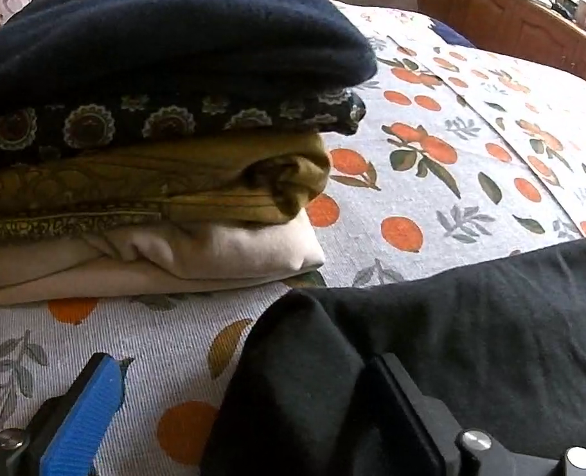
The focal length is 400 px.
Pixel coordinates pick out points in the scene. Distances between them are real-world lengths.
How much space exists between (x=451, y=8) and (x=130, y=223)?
2183mm

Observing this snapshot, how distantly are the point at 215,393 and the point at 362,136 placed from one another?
0.511 feet

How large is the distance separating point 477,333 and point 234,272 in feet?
0.29

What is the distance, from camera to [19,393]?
99 mm

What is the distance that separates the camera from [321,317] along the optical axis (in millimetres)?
121

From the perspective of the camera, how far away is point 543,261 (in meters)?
0.16

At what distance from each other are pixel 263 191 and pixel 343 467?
0.09 meters

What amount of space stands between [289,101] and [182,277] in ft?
0.22

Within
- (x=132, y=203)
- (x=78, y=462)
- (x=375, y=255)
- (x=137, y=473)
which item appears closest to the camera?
(x=78, y=462)

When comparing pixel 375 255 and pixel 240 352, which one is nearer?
pixel 240 352

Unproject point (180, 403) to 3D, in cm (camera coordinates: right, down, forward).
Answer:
(-3.2, 4.9, 10.8)

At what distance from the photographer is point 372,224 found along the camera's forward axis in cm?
16.7

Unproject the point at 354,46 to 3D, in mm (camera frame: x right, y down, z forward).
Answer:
(18, -53, 102)

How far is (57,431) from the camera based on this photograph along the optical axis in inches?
2.65

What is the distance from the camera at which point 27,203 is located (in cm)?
10.4

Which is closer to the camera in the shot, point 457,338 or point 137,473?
point 137,473

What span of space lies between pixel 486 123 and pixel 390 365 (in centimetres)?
22.2

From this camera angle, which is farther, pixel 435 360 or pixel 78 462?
pixel 435 360

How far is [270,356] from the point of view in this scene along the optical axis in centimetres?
11.1

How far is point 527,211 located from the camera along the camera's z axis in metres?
0.19

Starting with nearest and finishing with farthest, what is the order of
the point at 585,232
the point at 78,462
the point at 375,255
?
1. the point at 78,462
2. the point at 375,255
3. the point at 585,232

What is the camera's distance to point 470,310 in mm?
137

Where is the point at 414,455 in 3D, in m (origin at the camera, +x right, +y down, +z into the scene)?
(0.028, 0.046, 0.075)
